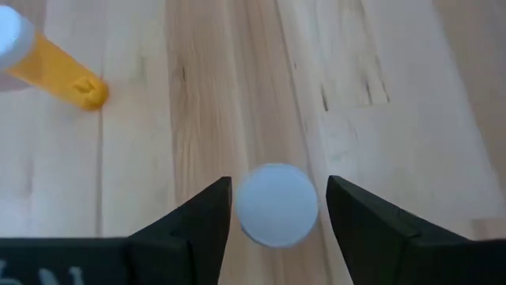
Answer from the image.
The white cap near column 277, row 201 lies roughly 2.8cm from the fingertips.
Before approaching the small orange bottle near column 35, row 62, the arm must first move 11.1cm to the left and 5.0cm up.
In the pointing direction, the distance still to close between the jaws and the small orange bottle near column 35, row 62 is 2.4cm.
